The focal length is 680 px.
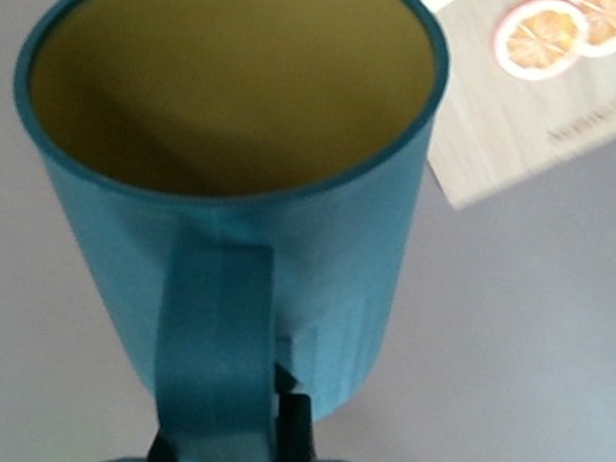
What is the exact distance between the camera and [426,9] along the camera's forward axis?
13.3 centimetres

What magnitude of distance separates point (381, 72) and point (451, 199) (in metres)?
0.403

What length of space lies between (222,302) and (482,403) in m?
0.689

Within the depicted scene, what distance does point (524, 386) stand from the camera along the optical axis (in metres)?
0.729

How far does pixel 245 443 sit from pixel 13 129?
1.346ft

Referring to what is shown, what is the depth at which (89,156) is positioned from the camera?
0.148 meters

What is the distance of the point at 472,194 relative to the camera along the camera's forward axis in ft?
1.772

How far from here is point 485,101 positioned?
47.8cm

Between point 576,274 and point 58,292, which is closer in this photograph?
point 58,292

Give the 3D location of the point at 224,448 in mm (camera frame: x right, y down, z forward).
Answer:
(-13, 35, 109)

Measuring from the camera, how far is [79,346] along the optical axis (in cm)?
60.1

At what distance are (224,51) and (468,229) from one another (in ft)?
1.445

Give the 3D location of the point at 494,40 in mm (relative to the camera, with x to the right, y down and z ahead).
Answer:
(122, -125, 442)

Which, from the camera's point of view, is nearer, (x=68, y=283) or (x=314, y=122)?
(x=314, y=122)

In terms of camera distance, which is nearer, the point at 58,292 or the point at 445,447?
the point at 58,292

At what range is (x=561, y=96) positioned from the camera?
1.586 feet

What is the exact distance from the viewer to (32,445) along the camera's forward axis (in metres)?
0.687

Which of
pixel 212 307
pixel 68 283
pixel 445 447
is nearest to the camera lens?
pixel 212 307

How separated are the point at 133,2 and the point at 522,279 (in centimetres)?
53.9

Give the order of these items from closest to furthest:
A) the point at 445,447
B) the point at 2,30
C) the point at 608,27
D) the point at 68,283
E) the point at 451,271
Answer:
the point at 2,30
the point at 608,27
the point at 68,283
the point at 451,271
the point at 445,447

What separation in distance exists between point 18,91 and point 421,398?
65.6 centimetres

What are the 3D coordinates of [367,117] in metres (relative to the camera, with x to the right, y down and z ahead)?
(0.014, -0.027, 0.163)

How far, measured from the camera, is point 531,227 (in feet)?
1.903
